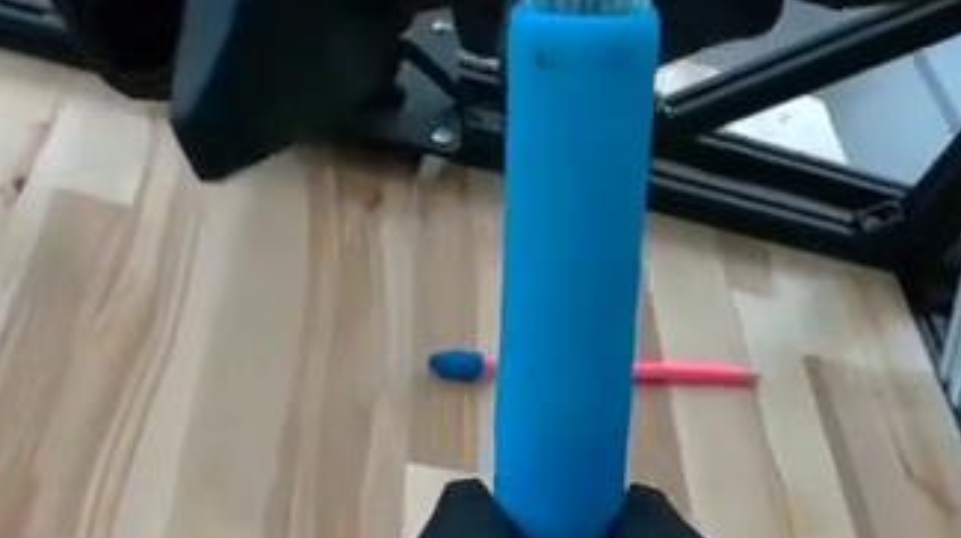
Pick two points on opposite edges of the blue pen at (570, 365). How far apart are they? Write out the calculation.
Actual size ≈ 1.2 cm
Edge pixels: (500, 363), (630, 367)
Size in pixels = √((630 − 500)² + (367 − 363)²) = 130 px
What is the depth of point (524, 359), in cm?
9.0
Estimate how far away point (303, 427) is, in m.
0.393
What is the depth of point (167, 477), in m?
0.359
